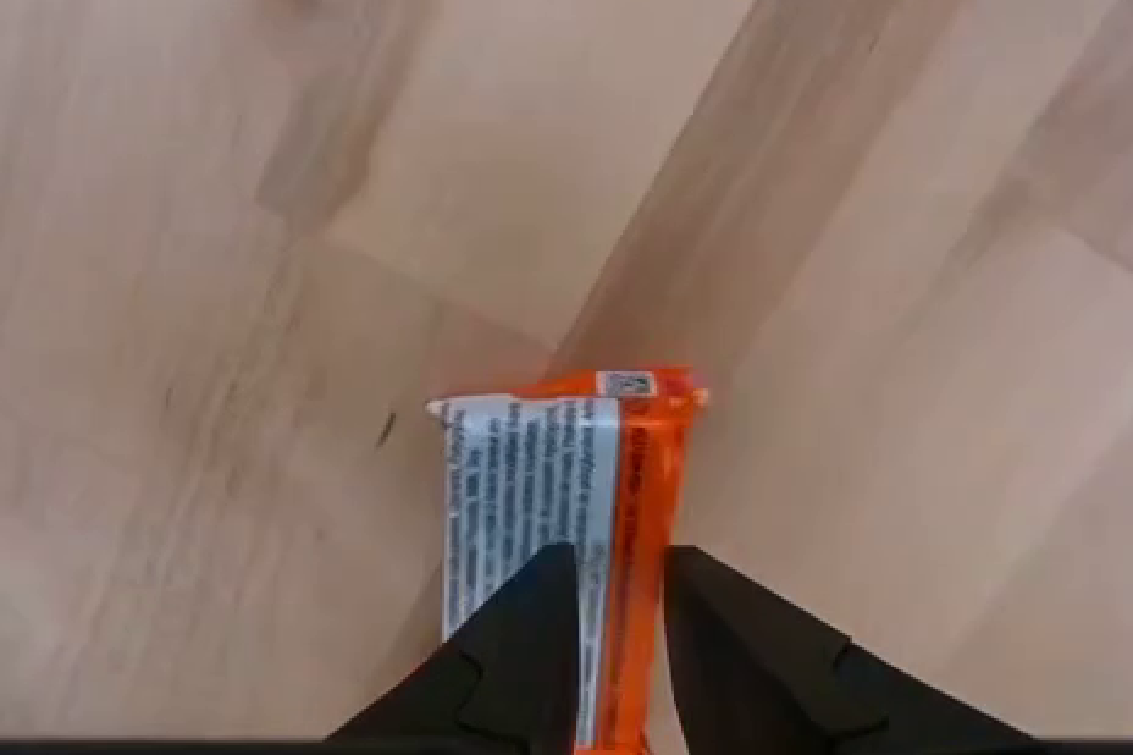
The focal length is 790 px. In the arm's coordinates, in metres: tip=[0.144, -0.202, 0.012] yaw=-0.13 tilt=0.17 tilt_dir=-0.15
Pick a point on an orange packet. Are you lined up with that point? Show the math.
Orange packet: at (562, 448)
Where the gripper would land: (611, 570)
Offset right in the picture ~ -0.007 m
Offset up in the picture ~ 0.018 m
Picture right, in the arm's axes = (cos(yaw), sin(yaw)) = (cos(-0.13), sin(-0.13)) = (0.992, -0.130)
Picture up, in the arm's axes = (-sin(yaw), cos(yaw)) = (0.130, 0.992)
Move = offset right * picture right + offset up * picture up = -0.007 * (0.992, -0.130) + 0.018 * (0.130, 0.992) = (-0.005, 0.019) m
Goal = tip + move = (0.144, -0.202) + (-0.005, 0.019) = (0.139, -0.183) m
Length of the move = sqrt((-0.005)**2 + 0.019**2) = 0.01965 m
Lined up (within 0.02 m)? 0.01965 < 0.02, so yes
